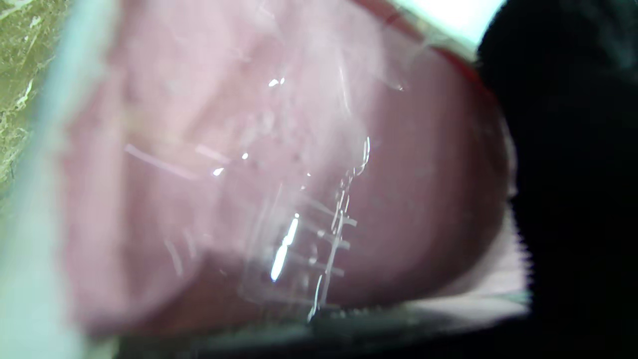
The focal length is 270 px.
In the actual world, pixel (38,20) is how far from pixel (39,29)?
1.0 cm
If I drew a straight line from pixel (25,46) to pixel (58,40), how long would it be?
4.0 cm
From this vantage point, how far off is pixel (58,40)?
27.5 cm
